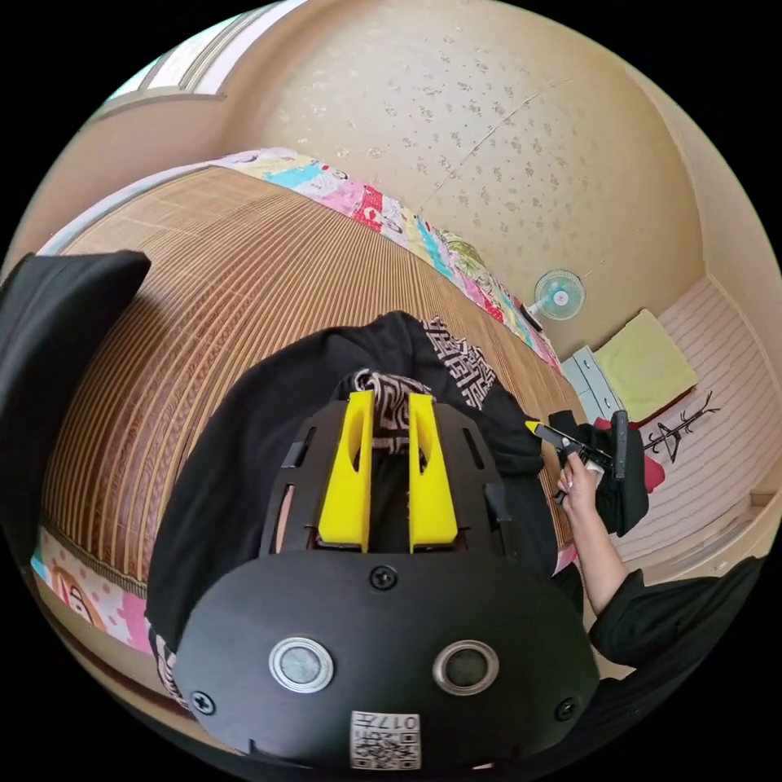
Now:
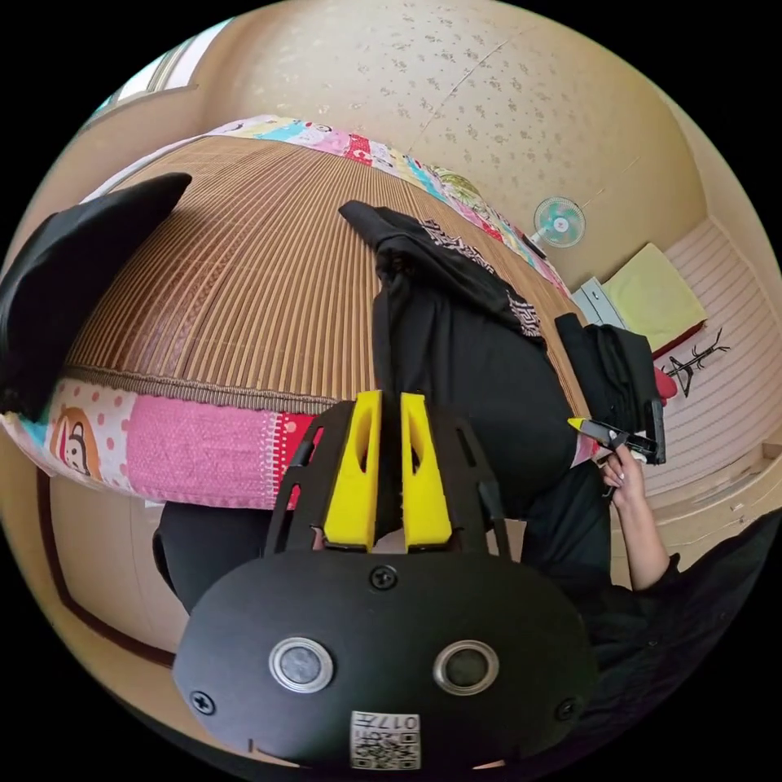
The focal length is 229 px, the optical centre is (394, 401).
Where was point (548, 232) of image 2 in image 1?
[547, 305]
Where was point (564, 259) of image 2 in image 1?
[560, 330]
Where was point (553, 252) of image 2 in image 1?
[550, 324]
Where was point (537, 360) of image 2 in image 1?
[528, 490]
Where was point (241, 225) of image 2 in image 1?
[209, 341]
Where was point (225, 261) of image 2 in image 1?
[185, 414]
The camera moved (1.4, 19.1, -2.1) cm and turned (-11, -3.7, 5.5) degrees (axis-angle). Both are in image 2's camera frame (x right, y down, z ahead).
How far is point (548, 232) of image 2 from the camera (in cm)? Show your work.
Same point in image 1: (547, 305)
Lens distortion: too large to triangulate
Depth ≈ 142.4 cm
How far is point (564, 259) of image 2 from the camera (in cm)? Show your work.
Same point in image 1: (560, 330)
Lens distortion: too large to triangulate
Depth ≈ 194.7 cm
